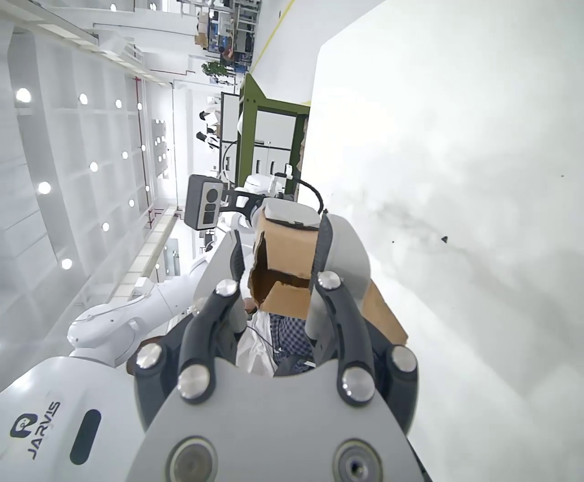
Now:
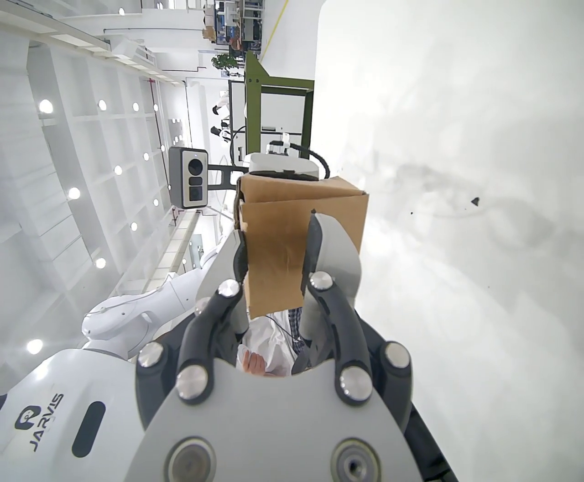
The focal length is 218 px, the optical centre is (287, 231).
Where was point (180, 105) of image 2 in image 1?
[165, 106]
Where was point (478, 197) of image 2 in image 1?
[447, 236]
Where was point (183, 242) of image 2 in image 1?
[158, 246]
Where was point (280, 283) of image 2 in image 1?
[297, 302]
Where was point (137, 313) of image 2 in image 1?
[126, 320]
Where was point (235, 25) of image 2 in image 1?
[228, 35]
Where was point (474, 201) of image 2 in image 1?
[444, 239]
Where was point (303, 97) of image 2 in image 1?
[294, 118]
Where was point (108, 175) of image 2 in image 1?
[83, 172]
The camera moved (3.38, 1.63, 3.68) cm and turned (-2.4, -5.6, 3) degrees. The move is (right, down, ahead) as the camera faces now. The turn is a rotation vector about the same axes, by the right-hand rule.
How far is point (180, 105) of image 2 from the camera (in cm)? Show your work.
Same point in image 1: (165, 106)
Lens distortion: small
Without the rotation = (165, 106) rotated by (2.4, 5.6, -3) degrees = (183, 106)
Parallax in x = 183 − 180 = 3 px, too small to triangulate
Estimated depth ≈ 596.6 cm
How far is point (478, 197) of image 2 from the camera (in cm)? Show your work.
Same point in image 1: (447, 236)
Lens distortion: too large to triangulate
Estimated depth ≈ 18.7 cm
